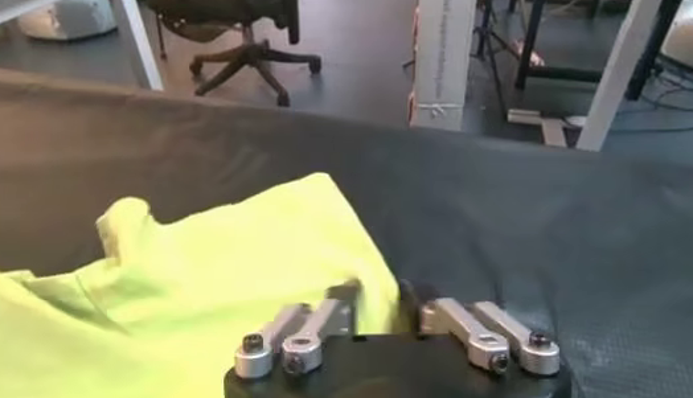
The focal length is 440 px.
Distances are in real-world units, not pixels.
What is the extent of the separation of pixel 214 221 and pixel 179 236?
22 mm

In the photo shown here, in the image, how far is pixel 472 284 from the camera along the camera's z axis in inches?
9.01

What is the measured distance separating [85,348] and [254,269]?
9.2cm

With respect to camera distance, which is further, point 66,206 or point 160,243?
point 66,206

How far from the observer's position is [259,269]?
24.7cm

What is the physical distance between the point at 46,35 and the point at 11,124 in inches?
99.62

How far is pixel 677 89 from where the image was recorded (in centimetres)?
188.7

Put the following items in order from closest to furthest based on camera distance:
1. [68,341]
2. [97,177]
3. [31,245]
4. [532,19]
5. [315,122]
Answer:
[68,341]
[31,245]
[97,177]
[315,122]
[532,19]

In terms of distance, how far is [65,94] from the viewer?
39.3 cm

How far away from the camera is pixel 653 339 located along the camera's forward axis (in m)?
0.202

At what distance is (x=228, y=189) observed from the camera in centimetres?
29.2

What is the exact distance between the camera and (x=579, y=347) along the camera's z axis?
201 millimetres

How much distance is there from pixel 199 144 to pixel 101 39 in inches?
99.20

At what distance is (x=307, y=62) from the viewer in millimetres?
2087

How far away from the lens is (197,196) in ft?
0.947

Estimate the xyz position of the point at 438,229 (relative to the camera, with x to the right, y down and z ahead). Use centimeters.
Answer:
(5.5, 1.8, 26.0)

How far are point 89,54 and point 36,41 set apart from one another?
1.349 ft

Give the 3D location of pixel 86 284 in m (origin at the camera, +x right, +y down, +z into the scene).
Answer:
(-0.140, 0.046, 0.239)

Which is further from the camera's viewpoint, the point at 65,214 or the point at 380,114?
the point at 380,114

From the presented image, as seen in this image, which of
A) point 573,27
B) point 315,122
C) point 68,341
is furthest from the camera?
point 573,27

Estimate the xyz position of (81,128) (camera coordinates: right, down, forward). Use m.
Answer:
(-0.212, -0.056, 0.352)

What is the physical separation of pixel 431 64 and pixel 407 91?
1.098 meters

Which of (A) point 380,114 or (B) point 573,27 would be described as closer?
(A) point 380,114
